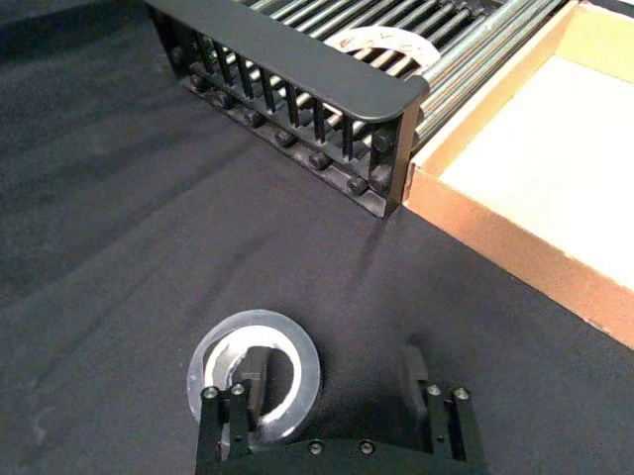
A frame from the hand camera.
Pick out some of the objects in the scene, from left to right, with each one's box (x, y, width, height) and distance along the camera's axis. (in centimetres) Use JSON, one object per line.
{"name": "black metal dish rack", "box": [147, 0, 352, 217], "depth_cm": 26.6}
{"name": "cardboard box", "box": [404, 1, 230, 346], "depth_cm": 24.6}

